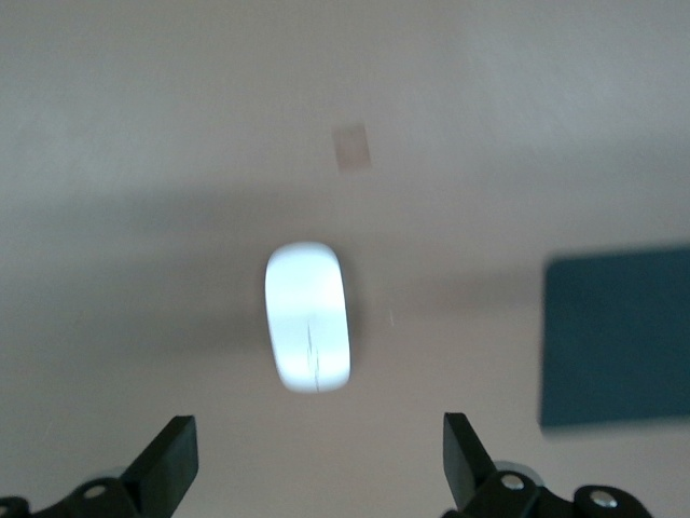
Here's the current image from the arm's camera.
Q1. open gripper how much for the white mouse (centimetres)?
A1. 5.9

Q2. How far into the scene is the white mouse, counting from the camera (centimetres)?
A2. 31.8

Q3. Next: overall length of the white mouse. [centimetres]
A3. 12.3

